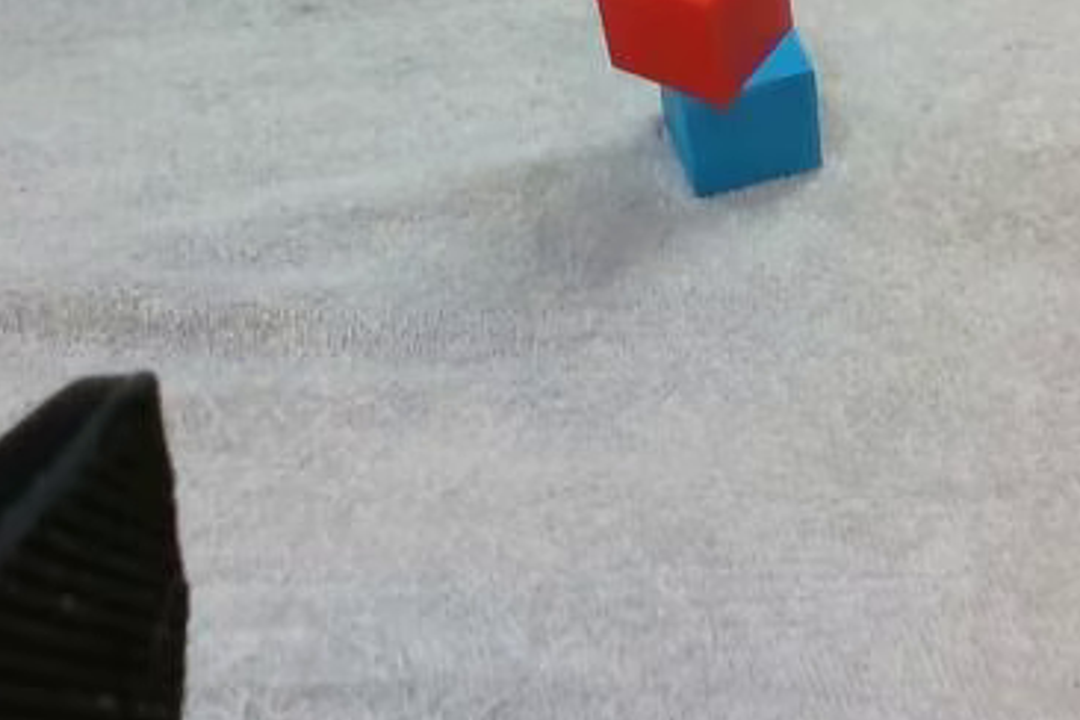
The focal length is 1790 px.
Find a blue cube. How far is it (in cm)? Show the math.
Location: (756, 140)
Edges: (675, 151), (815, 95)
Size in pixels = √((815 - 675)² + (151 - 95)²) = 151 px
Actual size ≈ 4.4 cm
Depth = focal length × actual size / size in pixels = 1790 × 4.4 / 151 = 52.2 cm
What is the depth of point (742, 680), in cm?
41.8
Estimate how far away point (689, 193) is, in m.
0.538
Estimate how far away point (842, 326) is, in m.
0.494
